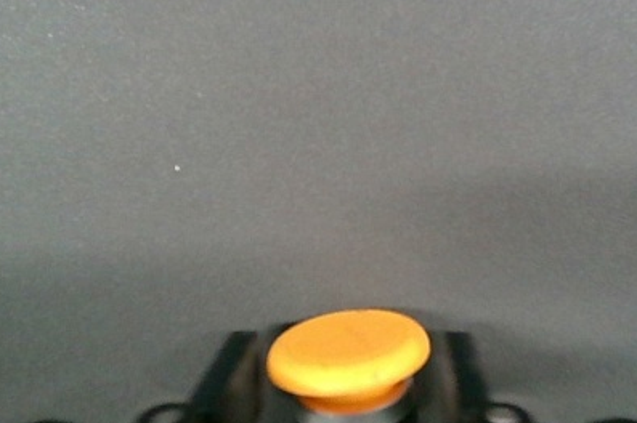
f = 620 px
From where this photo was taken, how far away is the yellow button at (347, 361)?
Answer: approximately 5.4in
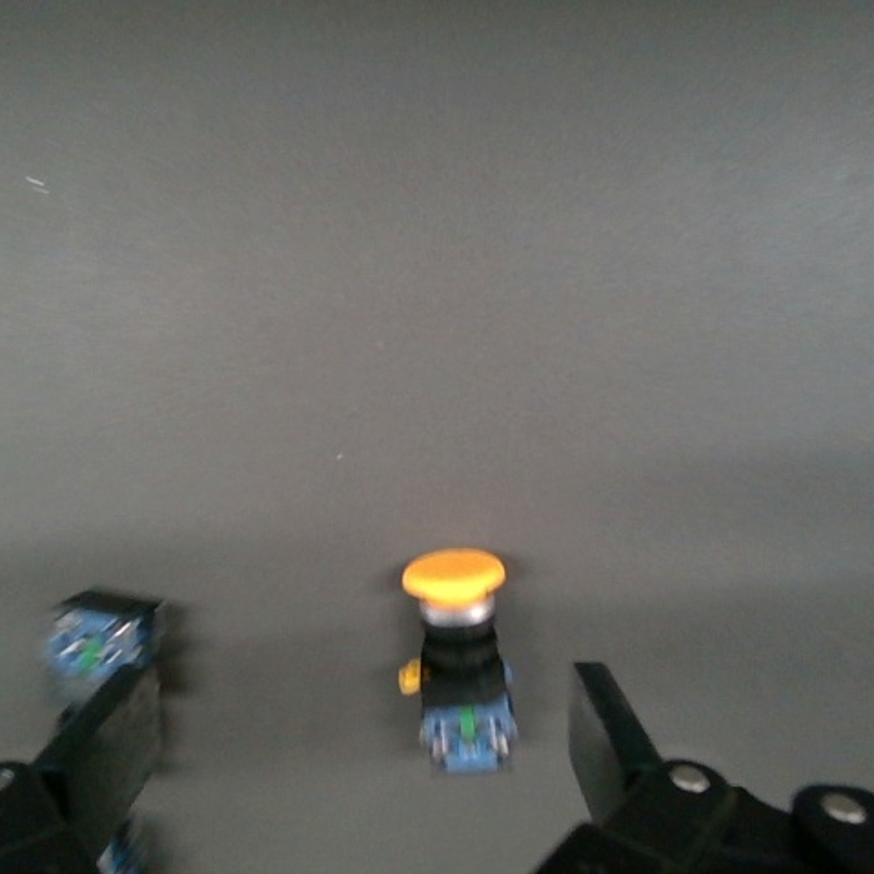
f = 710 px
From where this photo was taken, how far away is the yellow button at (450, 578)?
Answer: approximately 10.3in
